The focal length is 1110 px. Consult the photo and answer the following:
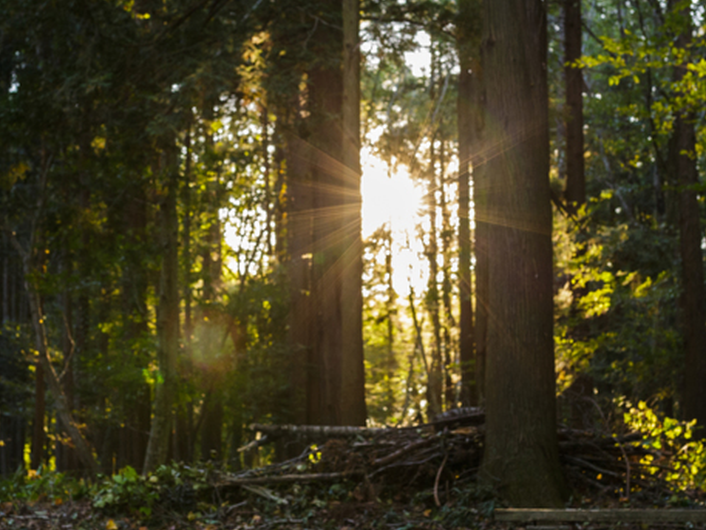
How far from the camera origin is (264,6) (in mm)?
13318

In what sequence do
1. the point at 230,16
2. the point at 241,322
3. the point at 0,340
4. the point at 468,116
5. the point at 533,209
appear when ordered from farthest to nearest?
the point at 0,340, the point at 241,322, the point at 468,116, the point at 230,16, the point at 533,209

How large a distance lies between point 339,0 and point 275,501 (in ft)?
21.1

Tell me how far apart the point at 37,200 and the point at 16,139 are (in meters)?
2.06

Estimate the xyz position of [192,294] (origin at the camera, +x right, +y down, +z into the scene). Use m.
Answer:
(-3.68, 0.67, 25.14)

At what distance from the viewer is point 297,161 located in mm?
13576

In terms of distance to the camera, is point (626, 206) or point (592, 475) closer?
point (592, 475)

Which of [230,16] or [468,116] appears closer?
[230,16]

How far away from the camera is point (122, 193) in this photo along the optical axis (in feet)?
50.6

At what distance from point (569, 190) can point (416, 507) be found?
11477mm

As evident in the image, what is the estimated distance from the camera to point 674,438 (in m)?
12.0

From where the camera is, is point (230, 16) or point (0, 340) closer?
point (230, 16)

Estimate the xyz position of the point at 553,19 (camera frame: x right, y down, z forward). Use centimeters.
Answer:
(502, -616, 2820)

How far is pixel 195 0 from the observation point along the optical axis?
13.8 meters

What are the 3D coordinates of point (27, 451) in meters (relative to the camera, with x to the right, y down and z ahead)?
(-8.52, 4.88, 28.47)

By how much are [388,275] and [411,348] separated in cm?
1262

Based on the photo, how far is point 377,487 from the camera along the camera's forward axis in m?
9.77

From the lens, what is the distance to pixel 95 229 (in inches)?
624

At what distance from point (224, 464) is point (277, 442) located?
640 mm

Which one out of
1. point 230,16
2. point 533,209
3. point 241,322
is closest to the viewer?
point 533,209

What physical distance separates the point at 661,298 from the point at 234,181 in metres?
8.50

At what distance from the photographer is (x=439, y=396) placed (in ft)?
106

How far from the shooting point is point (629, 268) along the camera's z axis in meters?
22.9
